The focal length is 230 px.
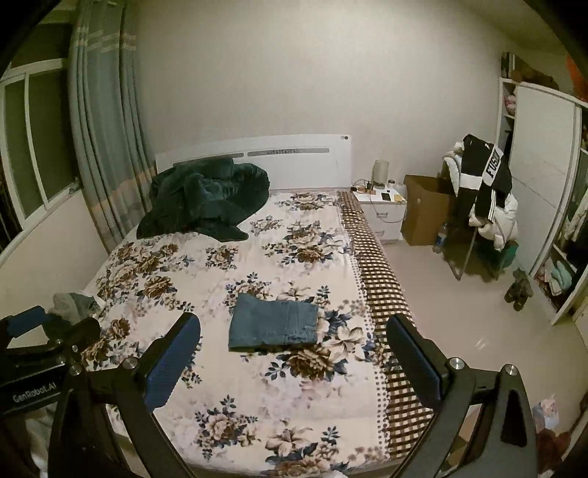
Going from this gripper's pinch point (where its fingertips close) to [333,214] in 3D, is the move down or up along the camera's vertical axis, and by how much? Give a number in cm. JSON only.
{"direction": "up", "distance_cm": 25.6}

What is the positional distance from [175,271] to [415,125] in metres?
2.36

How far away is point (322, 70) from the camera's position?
1.51 meters

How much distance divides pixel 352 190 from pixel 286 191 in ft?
2.07

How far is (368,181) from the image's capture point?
6.981ft

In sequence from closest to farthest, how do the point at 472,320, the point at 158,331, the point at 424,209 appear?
1. the point at 158,331
2. the point at 472,320
3. the point at 424,209

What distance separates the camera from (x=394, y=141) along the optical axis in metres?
1.89

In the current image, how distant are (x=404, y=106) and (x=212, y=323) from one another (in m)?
2.30

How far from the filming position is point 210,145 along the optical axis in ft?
6.33

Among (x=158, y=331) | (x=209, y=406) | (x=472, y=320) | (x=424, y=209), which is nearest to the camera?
(x=209, y=406)

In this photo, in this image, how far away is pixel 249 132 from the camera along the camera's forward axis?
1.88 meters

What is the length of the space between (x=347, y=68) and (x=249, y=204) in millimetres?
1494

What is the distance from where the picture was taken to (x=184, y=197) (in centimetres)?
141.5

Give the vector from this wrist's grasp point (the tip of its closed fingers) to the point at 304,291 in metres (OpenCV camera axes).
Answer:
(0.036, 0.164, 0.851)

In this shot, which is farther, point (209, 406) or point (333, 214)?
point (333, 214)

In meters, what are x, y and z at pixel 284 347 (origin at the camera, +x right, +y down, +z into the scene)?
(-0.041, 0.370, 0.760)

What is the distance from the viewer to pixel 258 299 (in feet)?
3.11

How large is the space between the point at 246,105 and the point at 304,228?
129.2 cm

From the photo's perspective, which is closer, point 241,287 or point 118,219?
point 241,287

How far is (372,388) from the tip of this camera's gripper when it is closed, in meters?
0.69

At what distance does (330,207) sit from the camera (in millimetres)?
1696

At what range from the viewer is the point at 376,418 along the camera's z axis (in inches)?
20.03

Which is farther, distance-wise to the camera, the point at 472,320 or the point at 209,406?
the point at 472,320

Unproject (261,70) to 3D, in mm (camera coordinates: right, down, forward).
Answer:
(-303, -1527, 1508)

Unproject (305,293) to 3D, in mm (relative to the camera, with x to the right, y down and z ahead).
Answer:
(40, 211, 966)

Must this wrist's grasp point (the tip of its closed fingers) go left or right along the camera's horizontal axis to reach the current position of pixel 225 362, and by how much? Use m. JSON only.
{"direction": "left", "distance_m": 0.257}

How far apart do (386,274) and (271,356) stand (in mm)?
674
